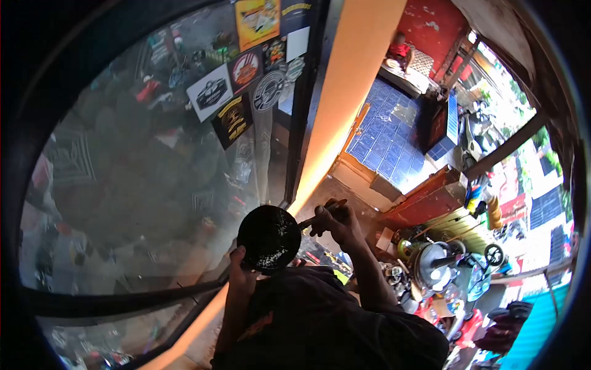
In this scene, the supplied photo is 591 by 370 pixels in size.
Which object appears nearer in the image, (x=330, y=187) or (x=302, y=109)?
(x=302, y=109)

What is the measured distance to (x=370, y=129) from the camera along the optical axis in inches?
89.36

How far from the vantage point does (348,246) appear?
352mm

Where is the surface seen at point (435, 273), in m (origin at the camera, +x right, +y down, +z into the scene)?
(1.111, 0.679, 1.088)

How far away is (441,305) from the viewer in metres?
1.079

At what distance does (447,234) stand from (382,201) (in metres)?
0.788

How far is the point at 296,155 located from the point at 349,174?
126.3cm

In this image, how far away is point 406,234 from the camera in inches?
61.62

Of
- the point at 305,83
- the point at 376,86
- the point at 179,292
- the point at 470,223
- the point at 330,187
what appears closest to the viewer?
the point at 305,83

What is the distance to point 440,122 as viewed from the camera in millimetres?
2154

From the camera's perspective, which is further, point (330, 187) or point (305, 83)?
point (330, 187)

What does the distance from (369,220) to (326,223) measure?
170.4 centimetres

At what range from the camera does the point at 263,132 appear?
1.558 feet

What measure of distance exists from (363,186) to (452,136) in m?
1.545

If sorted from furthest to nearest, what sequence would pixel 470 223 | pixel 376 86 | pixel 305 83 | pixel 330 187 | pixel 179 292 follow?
pixel 376 86, pixel 330 187, pixel 470 223, pixel 179 292, pixel 305 83

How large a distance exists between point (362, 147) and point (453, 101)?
2.104m

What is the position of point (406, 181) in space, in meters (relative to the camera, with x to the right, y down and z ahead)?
(1.374, -0.089, 2.077)

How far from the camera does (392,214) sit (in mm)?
1665

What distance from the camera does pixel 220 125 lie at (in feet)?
0.823

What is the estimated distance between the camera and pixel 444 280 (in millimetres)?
1159

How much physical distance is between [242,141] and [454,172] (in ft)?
4.403

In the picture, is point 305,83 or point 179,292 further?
point 179,292

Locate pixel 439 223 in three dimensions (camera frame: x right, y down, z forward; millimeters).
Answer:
(1276, 309, 1302)
